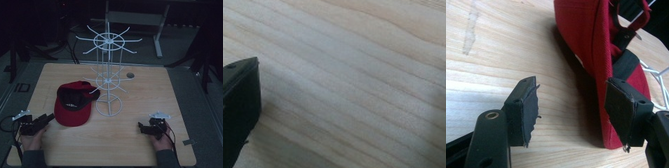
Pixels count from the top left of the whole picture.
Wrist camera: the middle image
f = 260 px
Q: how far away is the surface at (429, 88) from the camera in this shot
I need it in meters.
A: 0.118 meters
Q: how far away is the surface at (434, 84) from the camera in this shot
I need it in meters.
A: 0.119 meters
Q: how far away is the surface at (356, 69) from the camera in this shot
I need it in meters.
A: 0.122 meters
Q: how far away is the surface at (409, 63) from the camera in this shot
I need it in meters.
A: 0.123 meters
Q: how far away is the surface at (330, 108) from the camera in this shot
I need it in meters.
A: 0.114 meters
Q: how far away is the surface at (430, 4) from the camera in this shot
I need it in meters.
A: 0.137 meters
